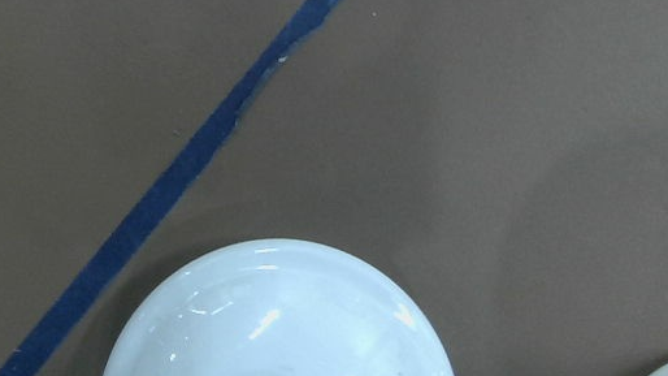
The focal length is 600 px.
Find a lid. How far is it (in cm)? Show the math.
Pixel: (277, 332)
Edges: (125, 323), (430, 323)
Apparent span = 430 − 125 = 305 px
Physical span ≈ 9.2 cm
Depth = focal length × physical span / apparent span = 600 × 9.2 / 305 = 18.1 cm
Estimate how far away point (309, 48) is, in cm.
19.7
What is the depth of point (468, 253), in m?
0.19
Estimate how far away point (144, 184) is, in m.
0.19
